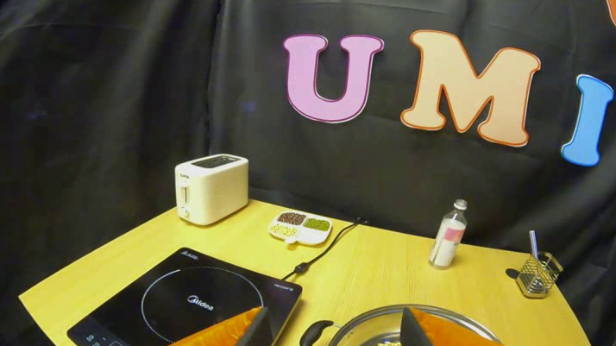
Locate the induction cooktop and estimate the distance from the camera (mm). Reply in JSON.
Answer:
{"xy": [191, 300], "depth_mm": 355}

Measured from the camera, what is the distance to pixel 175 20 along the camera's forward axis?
0.655 m

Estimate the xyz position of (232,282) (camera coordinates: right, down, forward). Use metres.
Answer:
(-0.131, 0.204, 0.417)

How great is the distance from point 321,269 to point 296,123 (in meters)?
0.494

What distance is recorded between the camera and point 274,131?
872mm

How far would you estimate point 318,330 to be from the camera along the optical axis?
32.4 centimetres

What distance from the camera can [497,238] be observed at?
2.211ft

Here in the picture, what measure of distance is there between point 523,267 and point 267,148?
0.852m

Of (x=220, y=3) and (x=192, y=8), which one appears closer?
(x=192, y=8)

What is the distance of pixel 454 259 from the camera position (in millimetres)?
610

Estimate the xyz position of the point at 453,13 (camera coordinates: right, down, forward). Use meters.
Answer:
(0.360, -0.493, 0.537)

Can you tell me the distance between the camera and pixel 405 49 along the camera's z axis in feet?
2.067

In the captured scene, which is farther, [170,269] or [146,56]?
[146,56]

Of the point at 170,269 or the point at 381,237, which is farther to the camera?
the point at 381,237

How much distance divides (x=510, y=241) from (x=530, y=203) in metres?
0.152

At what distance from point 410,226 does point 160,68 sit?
92.2 centimetres

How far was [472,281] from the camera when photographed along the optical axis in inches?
20.18

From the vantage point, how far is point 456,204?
55.4cm
